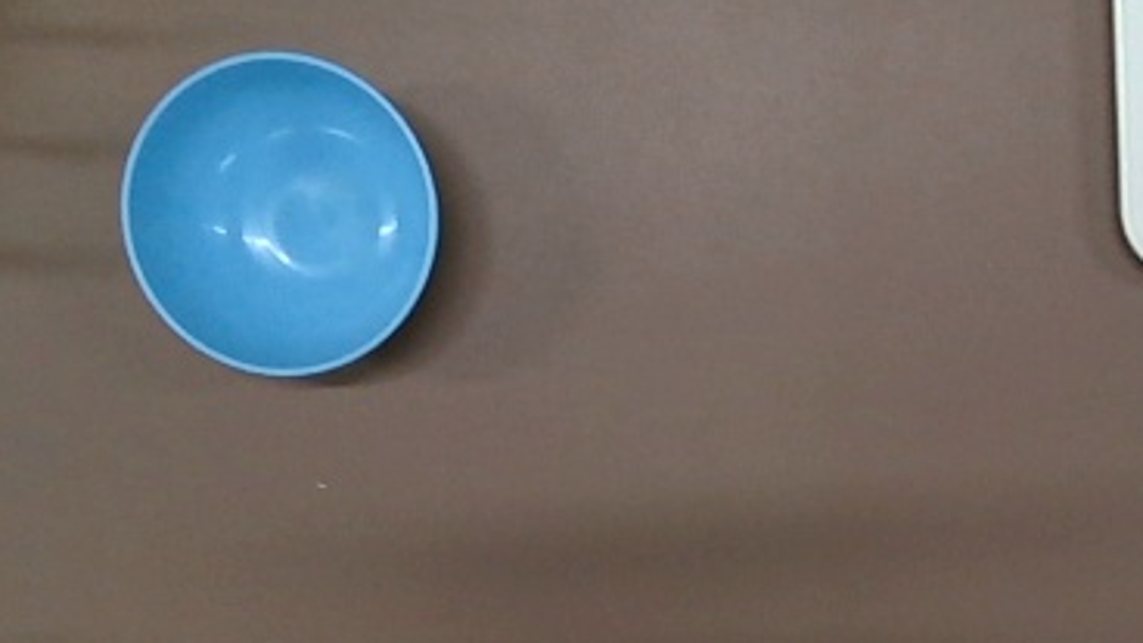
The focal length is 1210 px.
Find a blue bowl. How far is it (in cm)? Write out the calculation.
Pixel: (277, 187)
Edge pixels: (279, 54), (279, 374)
Apparent span = 374 - 54 = 320 px
Actual span: about 13.7 cm
Depth = focal length * actual span / apparent span = 1210 * 13.7 / 320 = 51.8 cm
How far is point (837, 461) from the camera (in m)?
0.56
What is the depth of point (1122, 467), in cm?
56.0
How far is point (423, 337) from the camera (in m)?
0.56
